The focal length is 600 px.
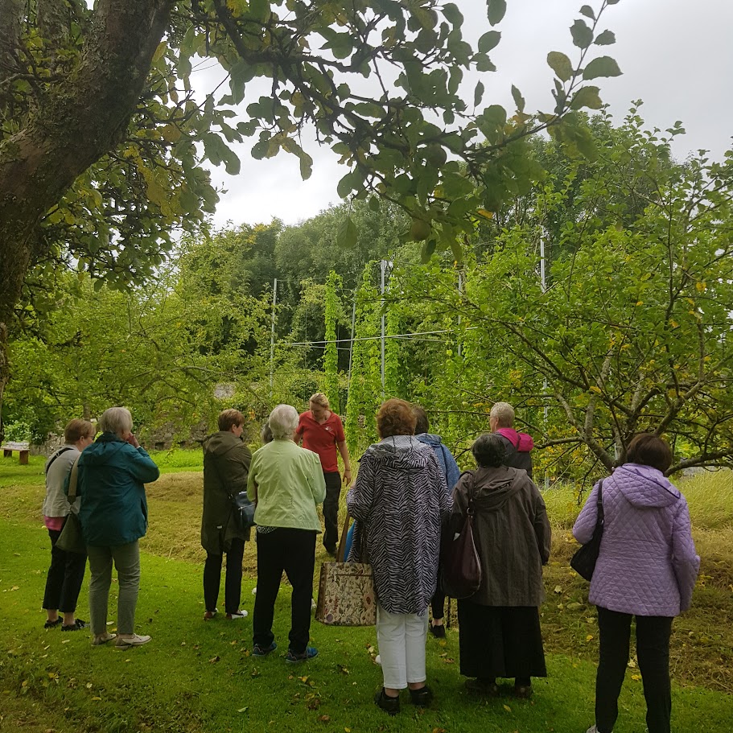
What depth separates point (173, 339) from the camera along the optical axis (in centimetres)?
1105

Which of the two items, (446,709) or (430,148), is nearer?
(430,148)

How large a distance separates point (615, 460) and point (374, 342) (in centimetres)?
1228

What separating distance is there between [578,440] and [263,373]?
25.3ft

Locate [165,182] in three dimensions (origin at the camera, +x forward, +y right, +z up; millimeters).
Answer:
(3082, -1032, 945)

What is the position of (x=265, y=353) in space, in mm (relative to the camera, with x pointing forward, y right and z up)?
(13023, -2197, 279)

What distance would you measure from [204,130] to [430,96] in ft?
3.56

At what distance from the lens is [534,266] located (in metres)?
5.86

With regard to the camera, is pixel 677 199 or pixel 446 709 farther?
pixel 677 199

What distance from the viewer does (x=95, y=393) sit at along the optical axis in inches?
403

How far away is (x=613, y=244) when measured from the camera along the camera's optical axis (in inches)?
223

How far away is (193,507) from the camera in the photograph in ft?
36.6

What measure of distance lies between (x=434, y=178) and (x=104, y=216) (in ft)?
12.2

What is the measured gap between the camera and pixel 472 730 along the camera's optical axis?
11.3 ft

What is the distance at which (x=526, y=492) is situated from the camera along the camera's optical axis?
3.84m

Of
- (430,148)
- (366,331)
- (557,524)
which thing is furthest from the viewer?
(366,331)

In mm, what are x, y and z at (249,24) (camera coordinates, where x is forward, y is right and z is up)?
(2689, -526, 1530)

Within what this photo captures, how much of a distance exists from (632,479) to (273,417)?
2.49m

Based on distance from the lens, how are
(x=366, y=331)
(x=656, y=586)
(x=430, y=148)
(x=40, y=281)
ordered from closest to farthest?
(x=430, y=148) → (x=656, y=586) → (x=40, y=281) → (x=366, y=331)

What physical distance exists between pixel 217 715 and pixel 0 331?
2605 mm

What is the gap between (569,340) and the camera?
17.3 feet

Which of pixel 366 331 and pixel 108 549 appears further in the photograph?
pixel 366 331

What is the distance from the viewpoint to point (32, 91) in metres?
3.24
